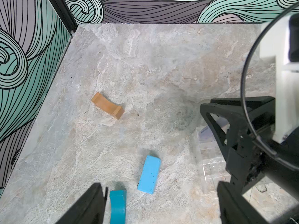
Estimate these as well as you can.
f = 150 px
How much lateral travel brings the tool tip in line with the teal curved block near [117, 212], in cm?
Probably 7.4 cm to the left.
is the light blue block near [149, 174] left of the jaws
Yep.
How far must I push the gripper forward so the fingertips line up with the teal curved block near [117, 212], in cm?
Roughly 9.4 cm ahead of the tips.
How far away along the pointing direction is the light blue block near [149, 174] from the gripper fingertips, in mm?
About 128 mm.
